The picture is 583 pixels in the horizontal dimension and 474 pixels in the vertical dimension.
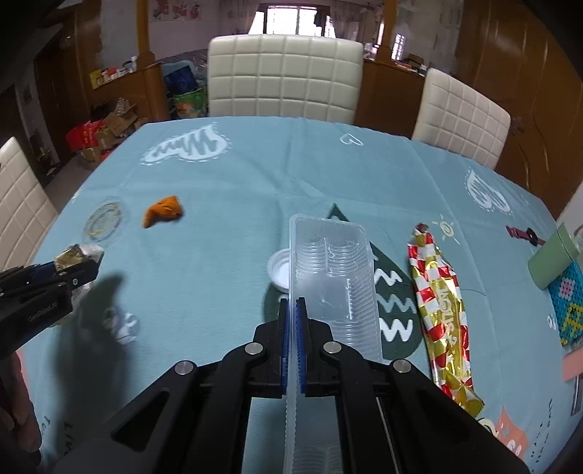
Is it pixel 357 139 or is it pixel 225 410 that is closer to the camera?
pixel 225 410

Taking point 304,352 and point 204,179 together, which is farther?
point 204,179

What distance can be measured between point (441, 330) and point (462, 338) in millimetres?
29

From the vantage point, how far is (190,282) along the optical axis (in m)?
0.184

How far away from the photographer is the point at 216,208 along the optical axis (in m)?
0.239

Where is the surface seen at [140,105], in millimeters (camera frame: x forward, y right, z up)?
(1455, -1449, 1366)

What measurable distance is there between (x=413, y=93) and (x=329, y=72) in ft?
4.952

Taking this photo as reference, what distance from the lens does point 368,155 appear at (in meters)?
0.337

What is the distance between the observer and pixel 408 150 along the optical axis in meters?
0.373

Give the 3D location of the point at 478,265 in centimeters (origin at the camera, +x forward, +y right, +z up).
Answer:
(21.6, 24.3, -2.2)

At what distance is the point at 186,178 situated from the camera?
27.2cm

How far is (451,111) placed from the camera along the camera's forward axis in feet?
1.460

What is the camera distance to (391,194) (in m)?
0.277

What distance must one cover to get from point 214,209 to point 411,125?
2.011m

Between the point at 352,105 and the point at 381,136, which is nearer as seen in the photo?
the point at 381,136

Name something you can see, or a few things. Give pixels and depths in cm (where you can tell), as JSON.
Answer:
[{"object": "clear plastic tray", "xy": [333, 277]}, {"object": "white bottle cap", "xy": [280, 272], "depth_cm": 19.0}, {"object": "red-and-gold foil wrapper", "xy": [443, 314], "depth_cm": 15.6}]

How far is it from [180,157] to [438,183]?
0.430 metres

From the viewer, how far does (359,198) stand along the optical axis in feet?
0.871
